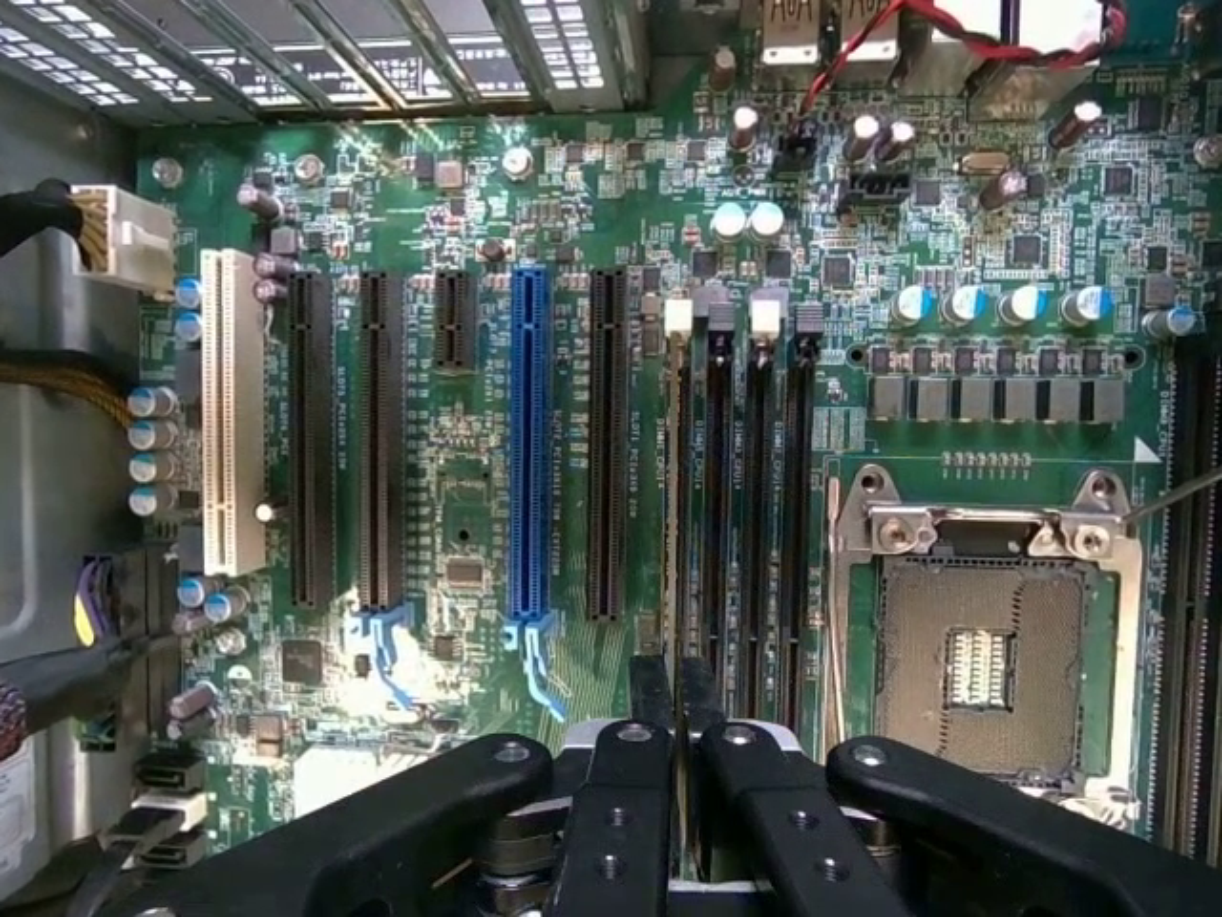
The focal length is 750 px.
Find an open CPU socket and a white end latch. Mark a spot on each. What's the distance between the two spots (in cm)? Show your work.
Open CPU socket: at (986, 660), depth ~ 18.9 cm
White end latch: at (680, 319), depth ~ 17.9 cm
Difference across the image ~ 11.5 cm
Depth difference = 18.9 - 17.9 = 1.0 cm
Total distance = sqrt(difference across the image**2 + depth difference**2) = sqrt(11.5**2 + 1.0**2) = 11.5 cm
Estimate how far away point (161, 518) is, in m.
0.212
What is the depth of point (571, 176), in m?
0.196
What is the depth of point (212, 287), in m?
0.191
